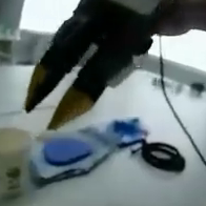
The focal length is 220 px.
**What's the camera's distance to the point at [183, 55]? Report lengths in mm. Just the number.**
2456

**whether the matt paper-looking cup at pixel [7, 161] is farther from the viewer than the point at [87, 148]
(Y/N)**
N

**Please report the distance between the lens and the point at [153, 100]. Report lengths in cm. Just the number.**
104

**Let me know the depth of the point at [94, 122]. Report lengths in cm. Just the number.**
63

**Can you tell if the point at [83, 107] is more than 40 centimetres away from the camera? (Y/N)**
N

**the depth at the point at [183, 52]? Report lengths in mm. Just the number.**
2455

